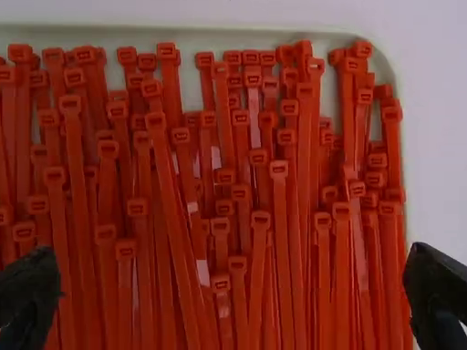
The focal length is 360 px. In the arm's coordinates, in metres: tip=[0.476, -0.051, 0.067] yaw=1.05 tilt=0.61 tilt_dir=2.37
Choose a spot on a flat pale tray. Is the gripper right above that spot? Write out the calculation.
Flat pale tray: at (159, 30)
Spot straight below the gripper: (204, 226)
Gap right in the picture ≈ -0.023 m
Gap up in the picture ≈ 0.097 m
Picture right, in the arm's axes = (cos(yaw), sin(yaw)) = (cos(1.05), sin(1.05)) = (0.498, 0.867)
Picture up, in the arm's axes = (-sin(yaw), cos(yaw)) = (-0.867, 0.498)
Move = gap right * picture right + gap up * picture up = -0.023 * (0.498, 0.867) + 0.097 * (-0.867, 0.498) = (-0.096, 0.028) m
Goal = tip + move = (0.476, -0.051) + (-0.096, 0.028) = (0.380, -0.023) m
Length of the move = sqrt((-0.096)^2 + 0.028^2) = 0.100 m
Lined up (within 0.02 m)? 0.100 >= 0.02, so no
